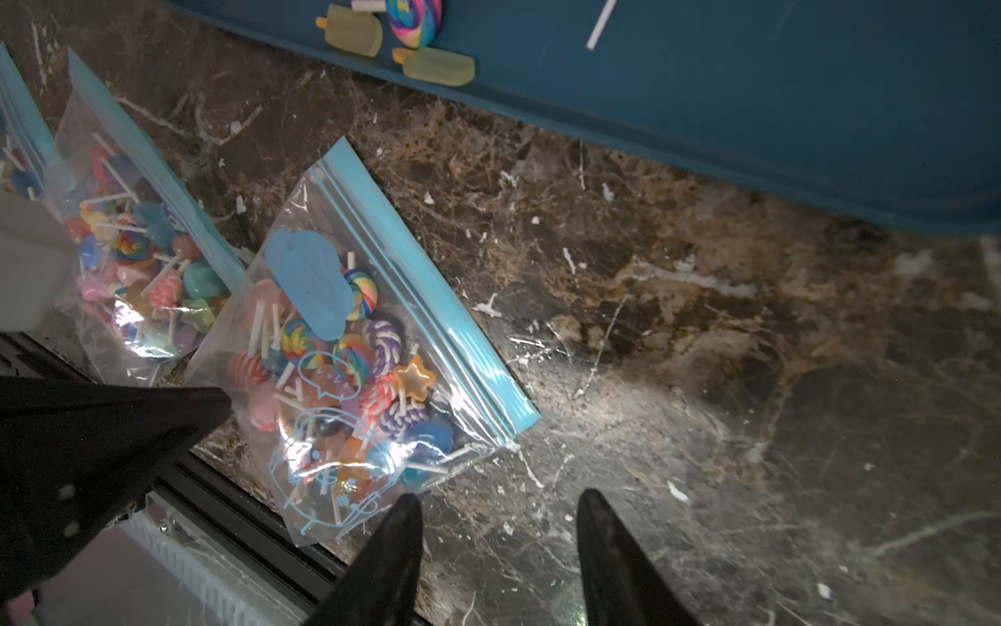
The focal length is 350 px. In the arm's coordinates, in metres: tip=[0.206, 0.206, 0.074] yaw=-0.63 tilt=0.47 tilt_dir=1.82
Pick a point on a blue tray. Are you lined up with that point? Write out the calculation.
Blue tray: pixel (835, 105)
Going straight down, the gripper lands at: (554, 408)
Gap right in the picture ≈ 0.081 m
Gap up in the picture ≈ 0.104 m
Picture right, in the arm's axes = (cos(yaw), sin(yaw)) = (cos(-0.63), sin(-0.63)) = (0.808, -0.589)
Picture up, in the arm's axes = (-sin(yaw), cos(yaw)) = (0.589, 0.808)
Move = gap right × picture right + gap up × picture up = 0.081 × (0.808, -0.589) + 0.104 × (0.589, 0.808) = (0.127, 0.036) m
Target = tip + move = (0.206, 0.206) + (0.127, 0.036) = (0.333, 0.242) m
Length of the move = √(0.127² + 0.036²) = 0.132 m
Lined up (within 0.02 m)? 0.132 ≥ 0.02, so no
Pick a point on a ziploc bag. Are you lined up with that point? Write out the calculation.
Ziploc bag: pixel (373, 389)
Going straight down, the gripper lands at: (554, 408)
Gap right in the picture ≈ -0.088 m
Gap up in the picture ≈ -0.001 m
Picture right, in the arm's axes = (cos(yaw), sin(yaw)) = (cos(-0.63), sin(-0.63)) = (0.808, -0.589)
Picture up, in the arm's axes = (-sin(yaw), cos(yaw)) = (0.589, 0.808)
Move = gap right × picture right + gap up × picture up = -0.088 × (0.808, -0.589) + (-0.001) × (0.589, 0.808) = (-0.072, 0.051) m
Target = tip + move = (0.206, 0.206) + (-0.072, 0.051) = (0.134, 0.257) m
Length of the move = √((-0.072)² + 0.051²) = 0.088 m
Lined up (within 0.02 m)? 0.088 ≥ 0.02, so no
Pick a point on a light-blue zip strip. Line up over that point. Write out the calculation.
Light-blue zip strip: pixel (130, 137)
Going straight down, the gripper lands at: (554, 408)
Gap right in the picture ≈ -0.244 m
Gap up in the picture ≈ 0.121 m
Picture right, in the arm's axes = (cos(yaw), sin(yaw)) = (cos(-0.63), sin(-0.63)) = (0.808, -0.589)
Picture up, in the arm's axes = (-sin(yaw), cos(yaw)) = (0.589, 0.808)
Move = gap right × picture right + gap up × picture up = -0.244 × (0.808, -0.589) + 0.121 × (0.589, 0.808) = (-0.126, 0.241) m
Target = tip + move = (0.206, 0.206) + (-0.126, 0.241) = (0.080, 0.447) m
Length of the move = √((-0.126)² + 0.241²) = 0.272 m
Already lined up (within 0.02 m)? 0.272 ≥ 0.02, so no
